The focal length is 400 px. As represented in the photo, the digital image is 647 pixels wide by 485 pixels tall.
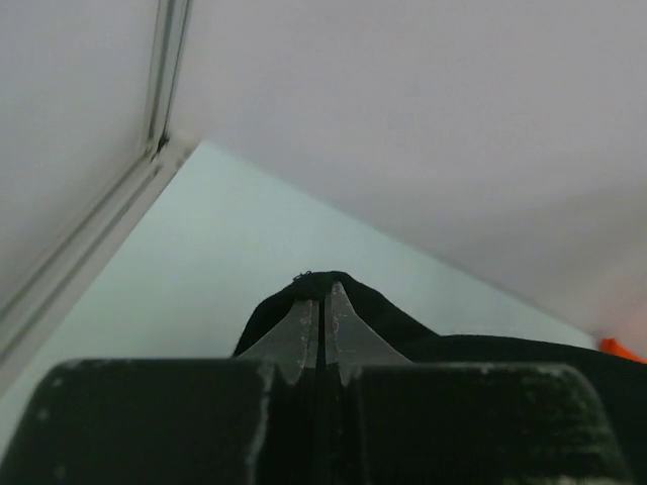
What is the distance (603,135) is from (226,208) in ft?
1.78

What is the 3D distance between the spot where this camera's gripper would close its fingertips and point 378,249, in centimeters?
56.1

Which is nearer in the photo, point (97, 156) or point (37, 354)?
point (37, 354)

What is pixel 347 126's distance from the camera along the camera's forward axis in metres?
0.59

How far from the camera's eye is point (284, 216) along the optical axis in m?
0.65

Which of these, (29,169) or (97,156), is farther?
(97,156)

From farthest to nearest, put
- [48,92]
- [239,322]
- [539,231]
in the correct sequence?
[539,231]
[239,322]
[48,92]

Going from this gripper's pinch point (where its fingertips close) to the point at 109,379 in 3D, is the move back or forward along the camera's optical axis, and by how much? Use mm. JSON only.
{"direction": "back", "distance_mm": 116}

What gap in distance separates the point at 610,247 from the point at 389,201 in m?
0.38

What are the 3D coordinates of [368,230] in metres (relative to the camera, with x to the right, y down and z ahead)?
(0.075, -0.027, 0.719)

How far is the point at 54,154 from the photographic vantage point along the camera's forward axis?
0.41 meters

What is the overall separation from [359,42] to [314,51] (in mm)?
61

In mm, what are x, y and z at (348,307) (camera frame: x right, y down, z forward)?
(6, 18, 118)

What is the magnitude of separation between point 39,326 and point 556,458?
508 mm

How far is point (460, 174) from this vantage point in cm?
61.8

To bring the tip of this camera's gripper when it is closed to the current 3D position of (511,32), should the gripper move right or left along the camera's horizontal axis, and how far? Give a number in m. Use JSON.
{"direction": "right", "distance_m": 0.221}

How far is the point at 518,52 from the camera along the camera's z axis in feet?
1.57

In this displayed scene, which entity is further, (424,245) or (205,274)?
(424,245)

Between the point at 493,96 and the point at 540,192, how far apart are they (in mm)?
185

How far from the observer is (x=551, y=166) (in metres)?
0.58

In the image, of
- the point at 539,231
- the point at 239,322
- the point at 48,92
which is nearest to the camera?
the point at 48,92

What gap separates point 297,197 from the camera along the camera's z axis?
0.69m

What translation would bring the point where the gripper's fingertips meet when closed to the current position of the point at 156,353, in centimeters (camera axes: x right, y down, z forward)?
(-18.9, 10.2, 29.0)

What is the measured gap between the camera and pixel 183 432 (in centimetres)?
3.1

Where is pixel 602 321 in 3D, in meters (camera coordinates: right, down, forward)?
(0.567, 0.157, 0.806)

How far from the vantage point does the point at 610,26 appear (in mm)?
444

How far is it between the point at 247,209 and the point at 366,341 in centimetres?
55.3
